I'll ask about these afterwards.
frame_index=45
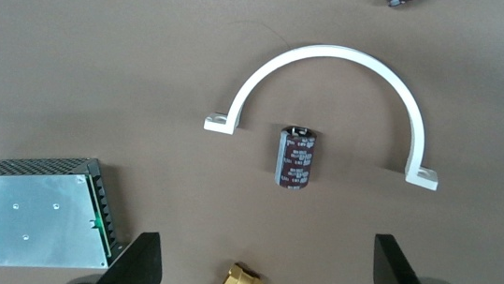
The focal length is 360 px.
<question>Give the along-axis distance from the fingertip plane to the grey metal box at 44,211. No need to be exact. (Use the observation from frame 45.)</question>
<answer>16 cm</answer>
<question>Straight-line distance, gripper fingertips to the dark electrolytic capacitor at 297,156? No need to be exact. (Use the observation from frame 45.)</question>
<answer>14 cm</answer>
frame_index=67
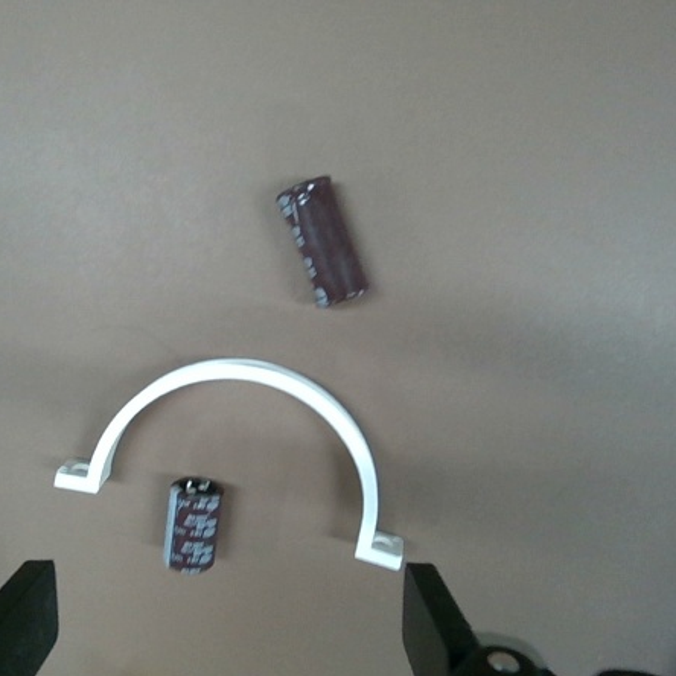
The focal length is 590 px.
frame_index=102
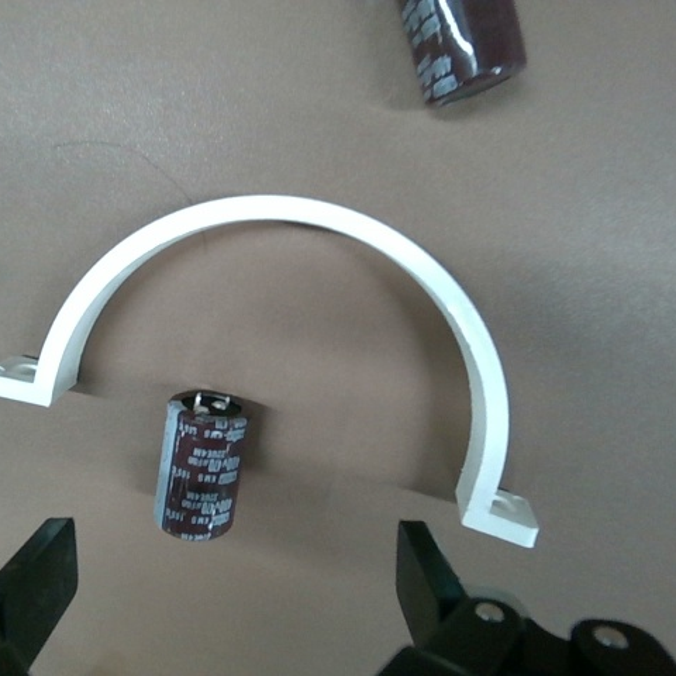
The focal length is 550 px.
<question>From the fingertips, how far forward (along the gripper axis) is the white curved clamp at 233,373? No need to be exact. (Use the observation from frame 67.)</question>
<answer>15 cm</answer>
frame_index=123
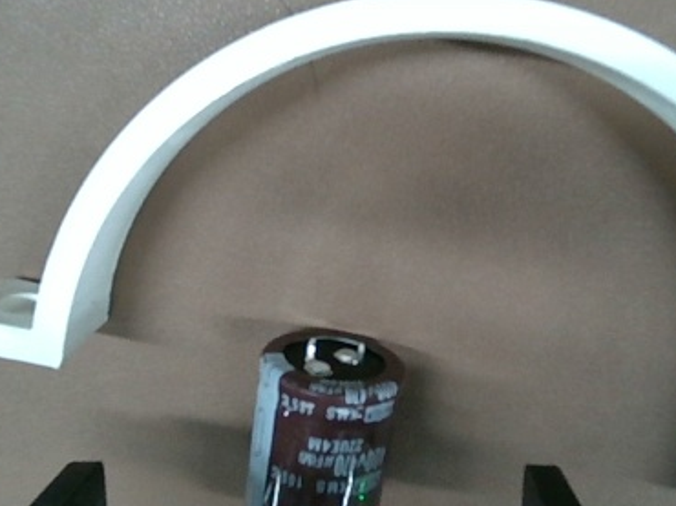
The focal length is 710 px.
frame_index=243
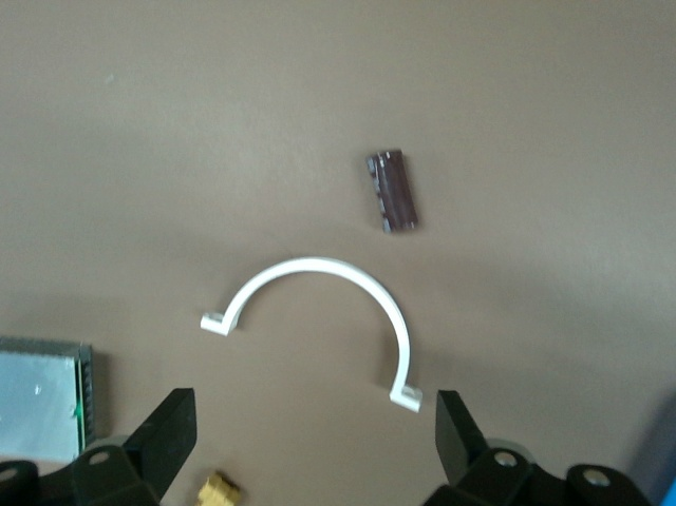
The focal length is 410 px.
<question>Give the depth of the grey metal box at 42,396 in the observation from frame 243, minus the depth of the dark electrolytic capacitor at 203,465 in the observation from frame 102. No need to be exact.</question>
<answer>18 cm</answer>
